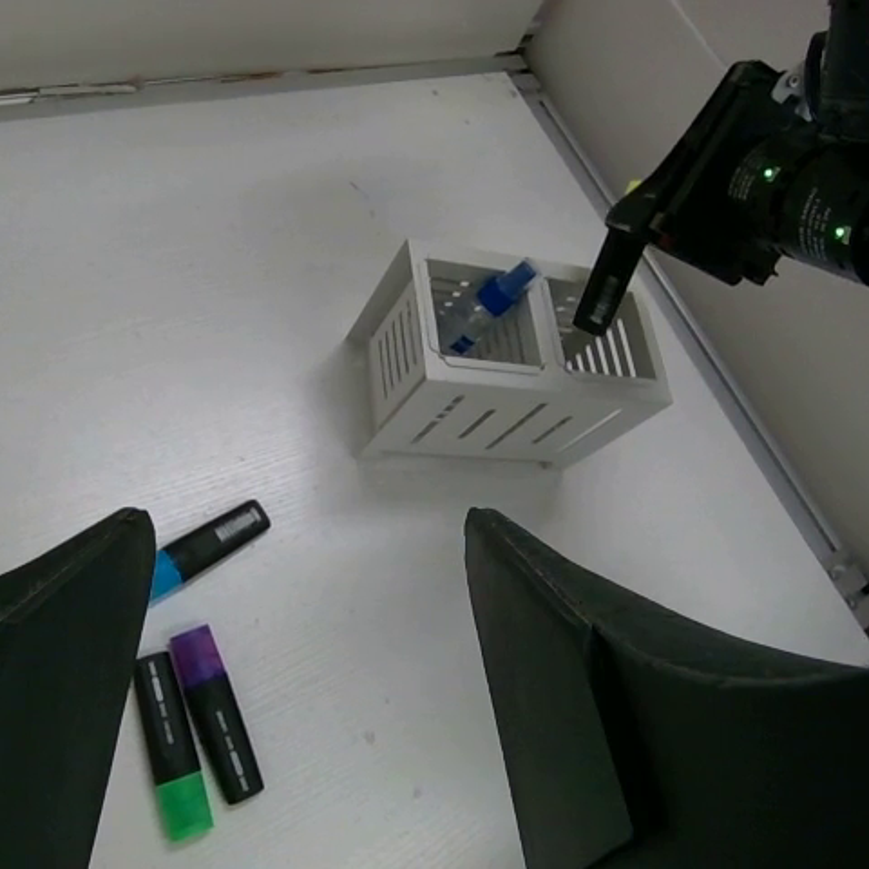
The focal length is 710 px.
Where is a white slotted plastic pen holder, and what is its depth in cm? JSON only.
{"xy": [540, 393], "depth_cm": 45.1}
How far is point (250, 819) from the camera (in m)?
0.420
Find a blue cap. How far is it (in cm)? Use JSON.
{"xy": [500, 290], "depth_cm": 47.5}
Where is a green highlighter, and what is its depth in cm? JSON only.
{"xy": [174, 761], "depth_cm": 40.5}
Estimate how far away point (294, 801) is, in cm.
43.1
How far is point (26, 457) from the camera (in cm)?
46.1
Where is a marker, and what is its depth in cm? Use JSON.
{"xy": [218, 723], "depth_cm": 42.2}
